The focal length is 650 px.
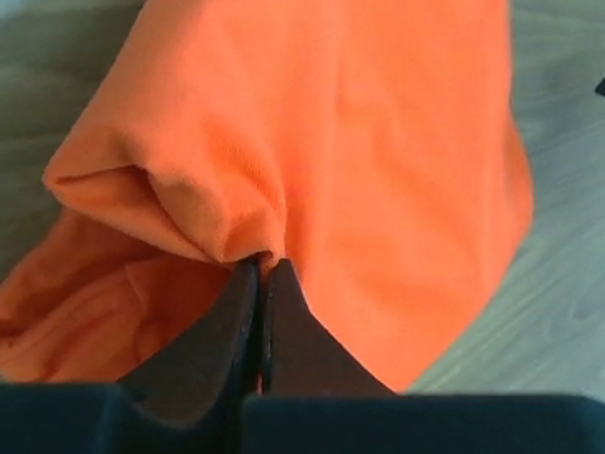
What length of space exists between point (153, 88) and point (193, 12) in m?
0.03

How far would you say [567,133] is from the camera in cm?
40.8

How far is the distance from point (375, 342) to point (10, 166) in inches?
5.93

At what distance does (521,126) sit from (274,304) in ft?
0.98

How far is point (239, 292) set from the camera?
0.12 metres

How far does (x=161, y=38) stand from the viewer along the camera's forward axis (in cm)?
17.3

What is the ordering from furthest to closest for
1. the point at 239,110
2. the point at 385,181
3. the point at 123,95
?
the point at 385,181 > the point at 239,110 > the point at 123,95

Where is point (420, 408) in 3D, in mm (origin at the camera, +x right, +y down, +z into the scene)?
(6, 9, 34)

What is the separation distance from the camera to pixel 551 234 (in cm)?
41.4

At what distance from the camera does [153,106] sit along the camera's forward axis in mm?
162

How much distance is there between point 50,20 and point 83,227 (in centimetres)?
6.2

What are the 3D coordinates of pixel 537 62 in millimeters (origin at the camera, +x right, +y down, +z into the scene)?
(136, -95, 372)

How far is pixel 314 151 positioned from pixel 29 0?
0.10 m

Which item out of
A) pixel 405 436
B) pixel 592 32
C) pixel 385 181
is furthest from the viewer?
pixel 592 32

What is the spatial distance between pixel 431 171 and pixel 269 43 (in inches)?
4.18

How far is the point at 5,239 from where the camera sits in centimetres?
18.9

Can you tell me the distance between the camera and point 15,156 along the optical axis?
0.19 meters

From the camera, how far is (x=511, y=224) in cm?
32.6

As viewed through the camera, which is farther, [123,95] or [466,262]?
[466,262]

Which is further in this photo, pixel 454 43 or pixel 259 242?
pixel 454 43

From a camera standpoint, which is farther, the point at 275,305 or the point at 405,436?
the point at 275,305

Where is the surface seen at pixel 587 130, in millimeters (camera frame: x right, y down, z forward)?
(188, -64, 426)

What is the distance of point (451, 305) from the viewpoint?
0.956ft
